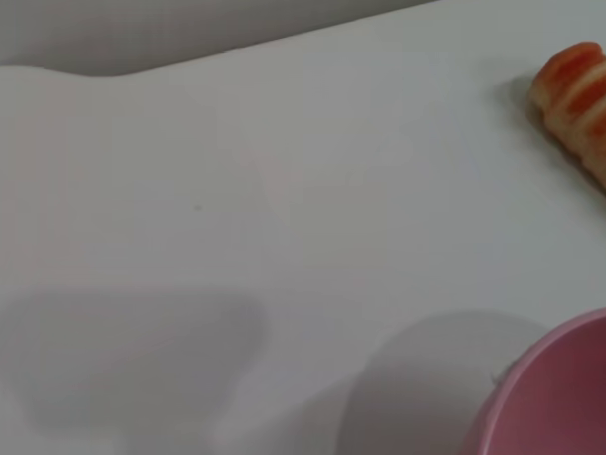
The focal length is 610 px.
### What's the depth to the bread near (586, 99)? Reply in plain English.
The depth is 32.8 cm.

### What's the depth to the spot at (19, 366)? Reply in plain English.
The depth is 23.0 cm.

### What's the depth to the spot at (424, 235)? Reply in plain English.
The depth is 30.1 cm.

